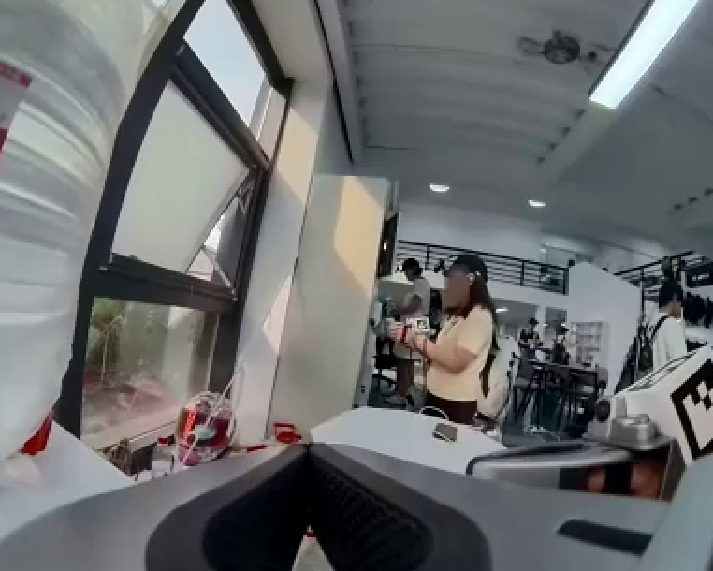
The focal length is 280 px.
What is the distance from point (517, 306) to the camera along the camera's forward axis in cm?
572.1

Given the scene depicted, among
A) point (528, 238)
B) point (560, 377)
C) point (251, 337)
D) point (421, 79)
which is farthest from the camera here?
point (528, 238)

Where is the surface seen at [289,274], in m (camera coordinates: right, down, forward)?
(-0.343, -0.061, 1.424)

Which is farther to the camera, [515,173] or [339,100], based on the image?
[515,173]

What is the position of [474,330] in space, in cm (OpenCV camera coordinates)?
(53.2, 19.4, 124.7)

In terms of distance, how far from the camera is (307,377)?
4.412 ft

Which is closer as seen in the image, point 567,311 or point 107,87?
point 107,87

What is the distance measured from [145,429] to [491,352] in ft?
5.429

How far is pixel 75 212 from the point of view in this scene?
6.27 inches

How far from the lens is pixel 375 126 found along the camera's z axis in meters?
2.511

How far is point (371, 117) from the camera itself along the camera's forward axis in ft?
7.824

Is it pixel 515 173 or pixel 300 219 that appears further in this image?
pixel 515 173

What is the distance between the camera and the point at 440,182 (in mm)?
3112

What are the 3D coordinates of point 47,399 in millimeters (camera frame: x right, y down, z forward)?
(-256, 94, 141)

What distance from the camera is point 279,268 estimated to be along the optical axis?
4.694 ft

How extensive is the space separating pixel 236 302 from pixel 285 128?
3.554 feet

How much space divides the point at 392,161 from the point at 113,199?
2.766 metres

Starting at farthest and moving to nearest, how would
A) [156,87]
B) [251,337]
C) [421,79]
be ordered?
1. [421,79]
2. [251,337]
3. [156,87]

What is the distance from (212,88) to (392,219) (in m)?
1.209

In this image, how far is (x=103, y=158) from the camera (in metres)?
0.186

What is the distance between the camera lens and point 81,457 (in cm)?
17.7

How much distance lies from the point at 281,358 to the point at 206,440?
556mm

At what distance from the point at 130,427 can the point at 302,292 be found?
1058 mm
